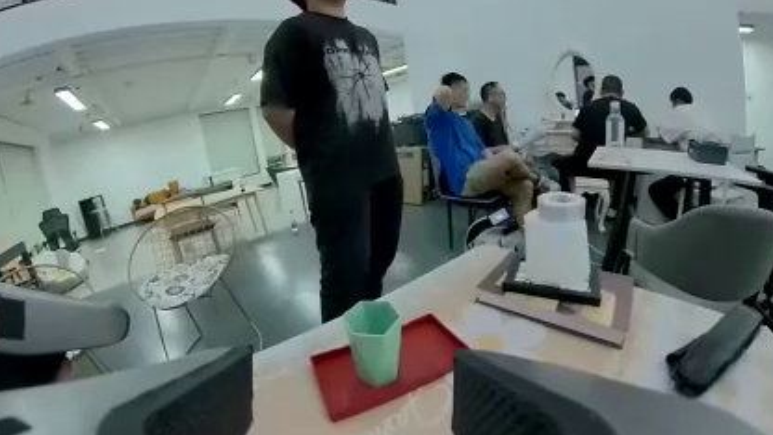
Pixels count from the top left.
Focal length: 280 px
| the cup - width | 2 inches |
